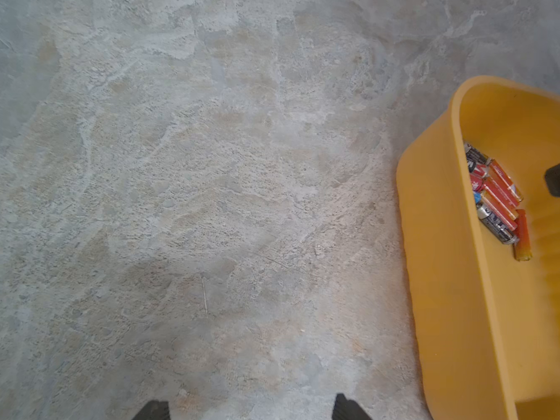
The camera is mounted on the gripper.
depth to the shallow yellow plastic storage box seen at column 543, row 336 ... 23.1 centimetres
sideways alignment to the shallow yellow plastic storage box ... right: 23.7 centimetres
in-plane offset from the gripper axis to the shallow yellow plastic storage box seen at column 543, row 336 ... right: 23.7 centimetres, then down: 7.8 centimetres
